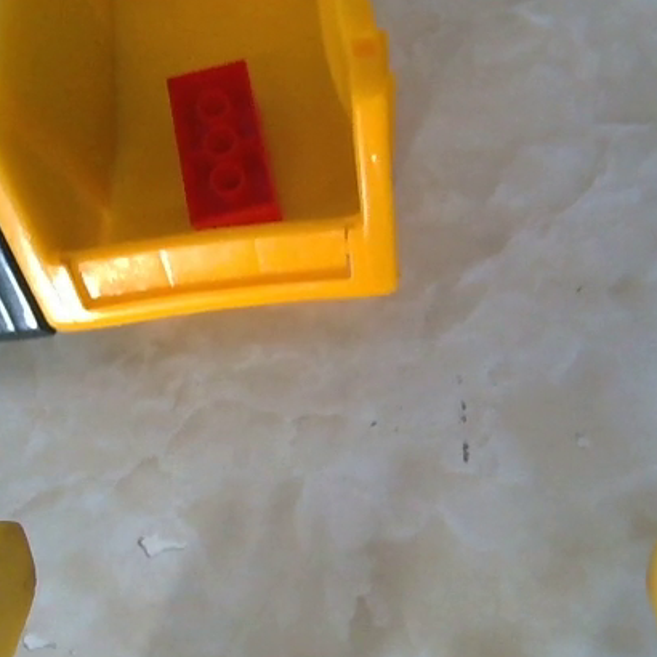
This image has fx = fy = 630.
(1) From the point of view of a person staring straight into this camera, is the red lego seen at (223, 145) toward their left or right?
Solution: right
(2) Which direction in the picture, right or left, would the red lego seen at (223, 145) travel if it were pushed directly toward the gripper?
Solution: right
